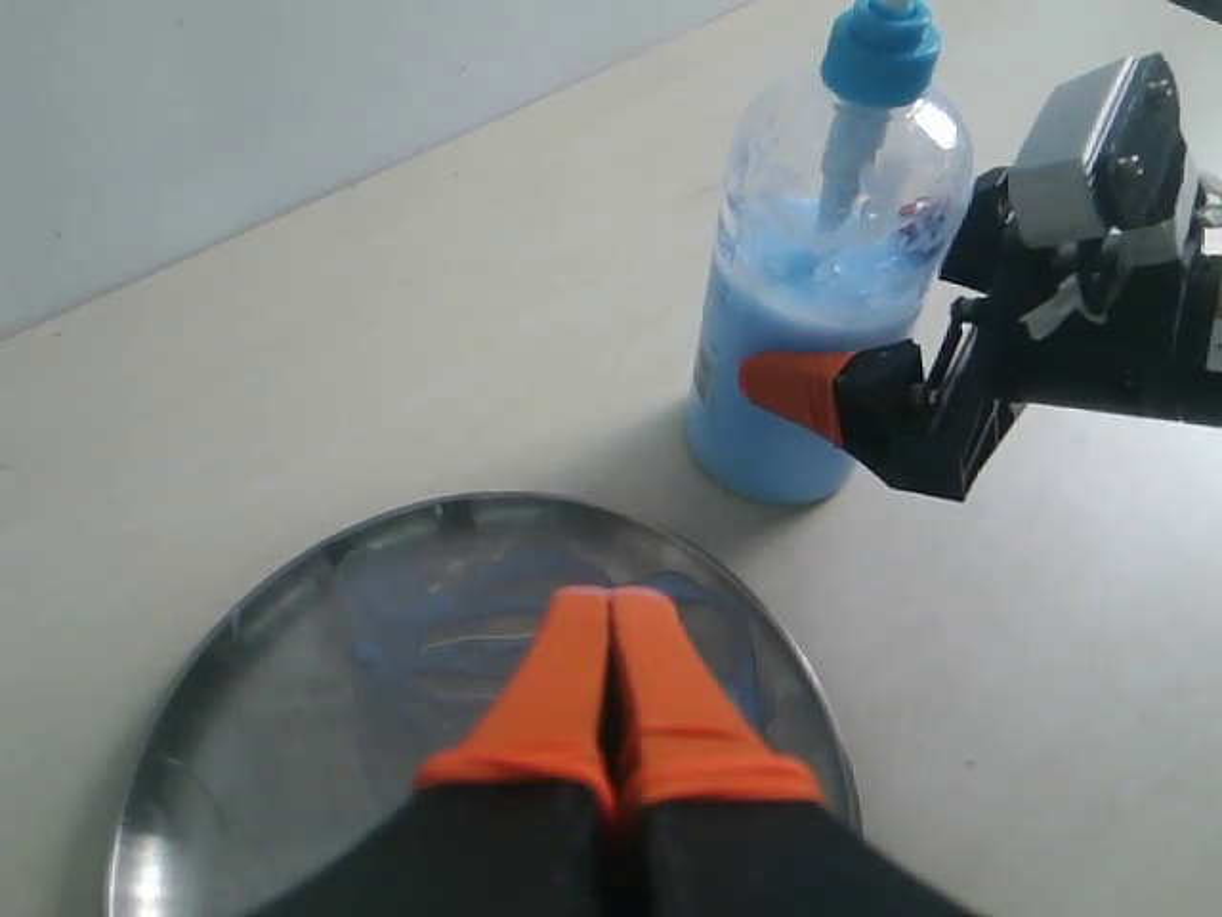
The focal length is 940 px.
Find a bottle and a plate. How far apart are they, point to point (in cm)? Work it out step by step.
Bottle: pixel (793, 325), depth ≈ 33.8 cm
Plate: pixel (212, 747), depth ≈ 35.9 cm
Offset in the image plane ≈ 26.8 cm
Depth offset = 35.9 - 33.8 = 2.1 cm
Straight-line distance = √(offset in the image plane² + depth offset²) = √(26.8² + 2.1²) = 26.9 cm
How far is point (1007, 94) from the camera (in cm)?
65.4
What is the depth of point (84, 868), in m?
0.336
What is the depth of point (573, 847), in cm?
6.6
